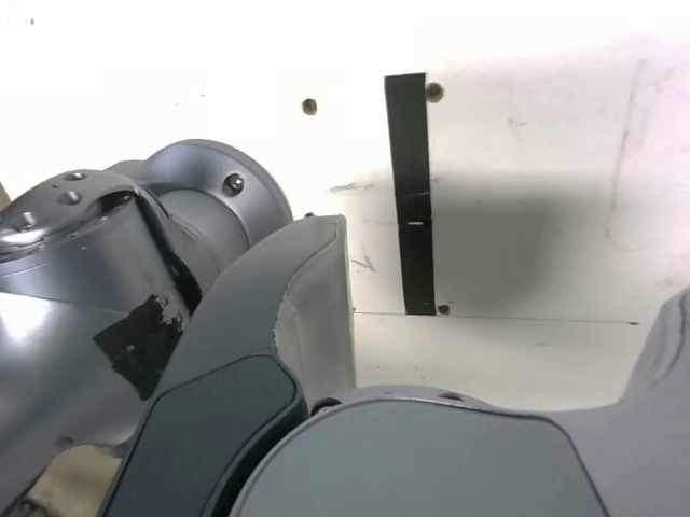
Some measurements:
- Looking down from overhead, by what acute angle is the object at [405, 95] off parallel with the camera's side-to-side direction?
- 82 degrees.
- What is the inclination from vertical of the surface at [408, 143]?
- 89 degrees.
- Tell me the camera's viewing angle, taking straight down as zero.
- 35 degrees.
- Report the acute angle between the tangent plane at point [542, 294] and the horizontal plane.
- 0 degrees.
